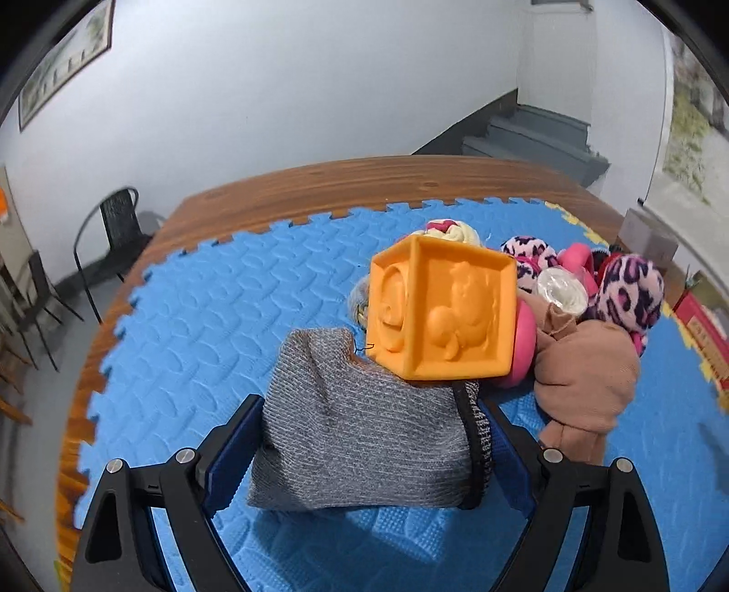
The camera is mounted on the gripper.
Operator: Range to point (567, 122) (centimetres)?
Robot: 106.0 cm.
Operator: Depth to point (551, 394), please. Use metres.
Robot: 0.104 m.
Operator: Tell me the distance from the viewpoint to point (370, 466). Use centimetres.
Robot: 9.1 cm.
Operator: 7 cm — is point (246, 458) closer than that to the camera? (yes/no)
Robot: No.
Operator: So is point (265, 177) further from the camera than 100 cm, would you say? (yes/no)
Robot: No.
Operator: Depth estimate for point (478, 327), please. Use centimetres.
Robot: 10.9 cm.
